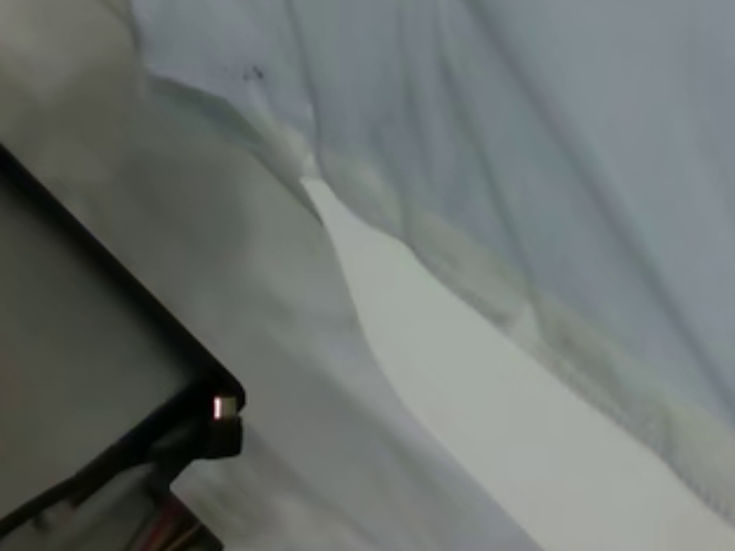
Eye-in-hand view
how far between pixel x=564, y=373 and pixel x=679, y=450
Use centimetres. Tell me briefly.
Estimated: 2.8 centimetres.
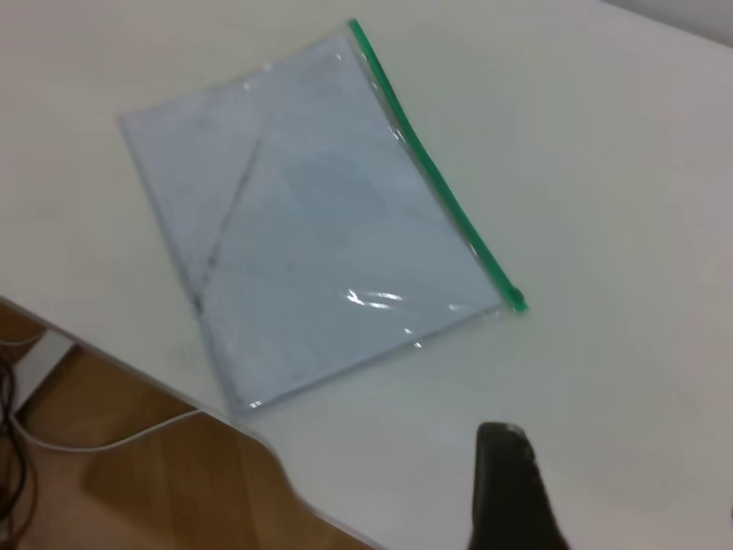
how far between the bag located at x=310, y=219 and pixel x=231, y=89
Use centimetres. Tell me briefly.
Estimated: 16.4 centimetres.
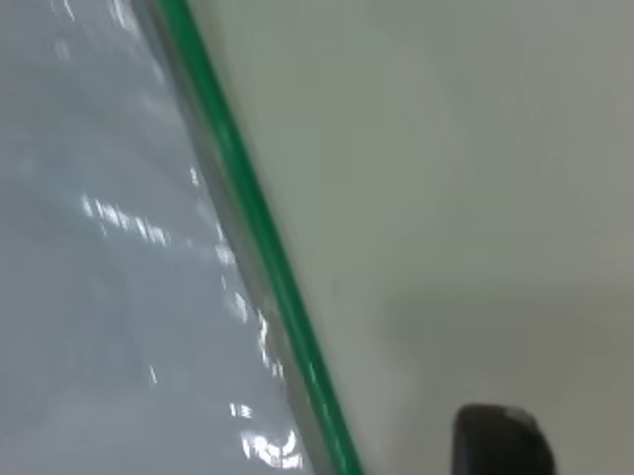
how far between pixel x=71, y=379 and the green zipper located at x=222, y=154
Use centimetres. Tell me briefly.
Estimated: 10.1 centimetres.
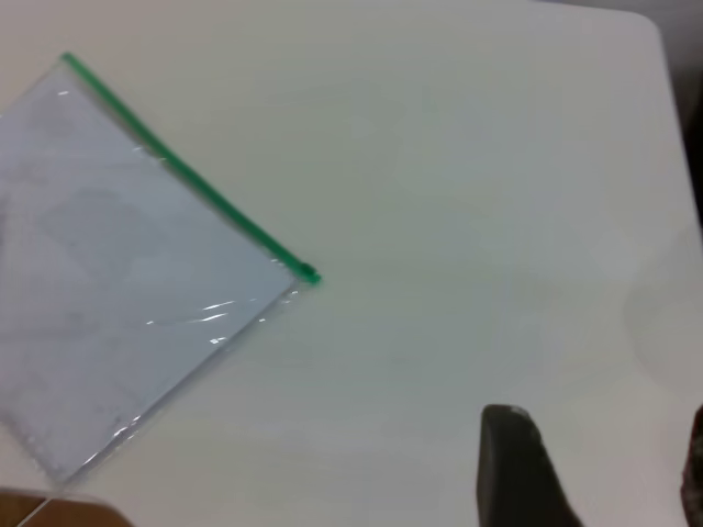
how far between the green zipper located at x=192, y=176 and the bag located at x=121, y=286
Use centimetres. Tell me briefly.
Estimated: 11.9 centimetres.
